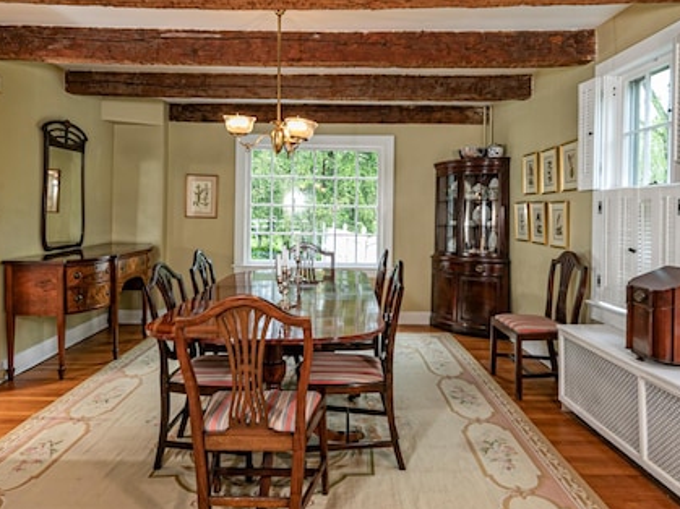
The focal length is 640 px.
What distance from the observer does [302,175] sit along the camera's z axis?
24.5 ft

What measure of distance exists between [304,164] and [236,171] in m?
0.79

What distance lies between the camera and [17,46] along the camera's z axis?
439 cm

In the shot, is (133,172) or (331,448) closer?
(331,448)

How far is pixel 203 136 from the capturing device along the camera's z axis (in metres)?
7.37

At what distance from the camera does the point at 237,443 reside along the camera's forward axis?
85.0 inches

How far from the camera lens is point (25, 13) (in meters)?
4.11

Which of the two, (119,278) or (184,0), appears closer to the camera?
(184,0)

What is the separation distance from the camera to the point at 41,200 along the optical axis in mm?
5208

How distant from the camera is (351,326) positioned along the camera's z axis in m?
2.84

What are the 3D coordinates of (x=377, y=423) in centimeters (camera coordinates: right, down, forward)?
(22, 99, 372)

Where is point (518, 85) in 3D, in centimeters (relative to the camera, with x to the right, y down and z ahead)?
(160, -151, 583)

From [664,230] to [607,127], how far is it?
1.04 meters

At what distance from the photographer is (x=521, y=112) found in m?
6.18

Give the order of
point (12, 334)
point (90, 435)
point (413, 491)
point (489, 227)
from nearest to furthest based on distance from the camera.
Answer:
point (413, 491), point (90, 435), point (12, 334), point (489, 227)

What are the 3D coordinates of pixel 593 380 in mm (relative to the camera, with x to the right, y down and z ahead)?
(1399, 698, 3544)

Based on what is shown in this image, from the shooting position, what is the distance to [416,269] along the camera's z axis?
24.5ft

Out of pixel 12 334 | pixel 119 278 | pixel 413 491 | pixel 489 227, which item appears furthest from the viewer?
pixel 489 227

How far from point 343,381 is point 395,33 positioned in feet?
9.00

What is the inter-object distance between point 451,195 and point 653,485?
4.31m

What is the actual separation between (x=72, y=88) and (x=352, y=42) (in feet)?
9.02

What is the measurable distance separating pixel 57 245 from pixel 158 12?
241cm

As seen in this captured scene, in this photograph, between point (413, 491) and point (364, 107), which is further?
point (364, 107)
